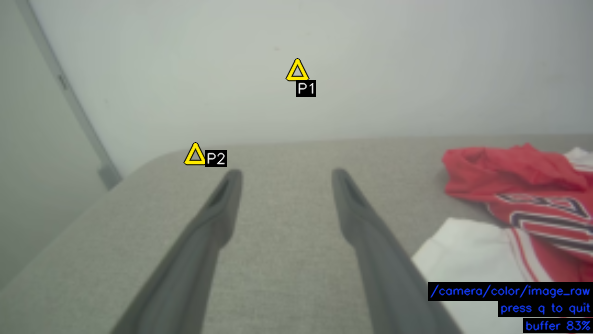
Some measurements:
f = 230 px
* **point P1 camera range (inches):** 21.3
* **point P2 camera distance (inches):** 18.2
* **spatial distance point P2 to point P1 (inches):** 11.9
